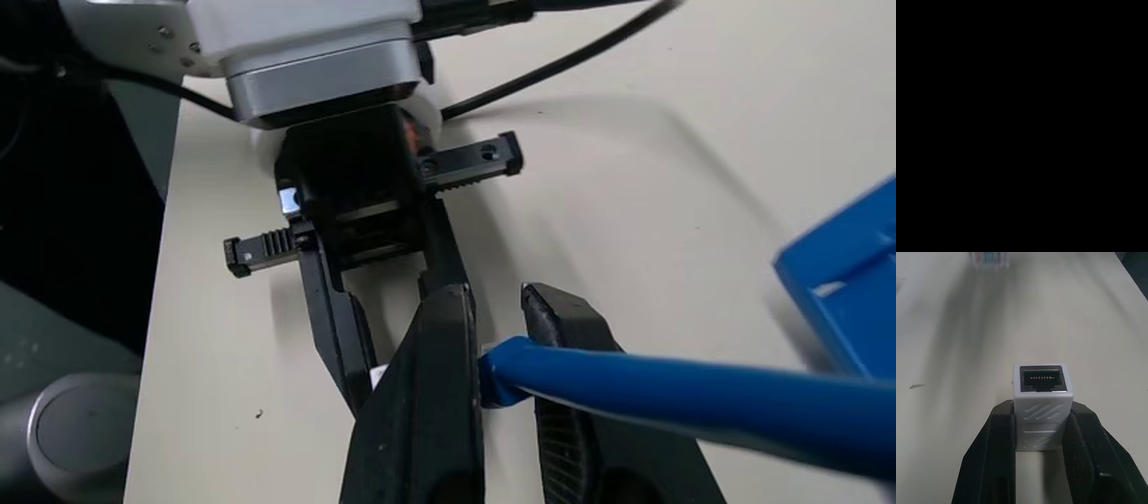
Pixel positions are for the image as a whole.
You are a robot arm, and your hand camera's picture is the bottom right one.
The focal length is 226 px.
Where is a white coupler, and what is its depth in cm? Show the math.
Position in the image: (1041, 401)
Edge pixels: (1014, 408), (1071, 406)
Apparent size = √((1071 - 1014)² + (408 - 406)²) = 57 px
Physical size ≈ 2.0 cm
Depth = focal length · physical size / apparent size = 226 · 2.0 / 57 = 7.9 cm
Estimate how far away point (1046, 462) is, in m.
0.095
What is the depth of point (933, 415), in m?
0.108
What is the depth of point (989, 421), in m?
0.078
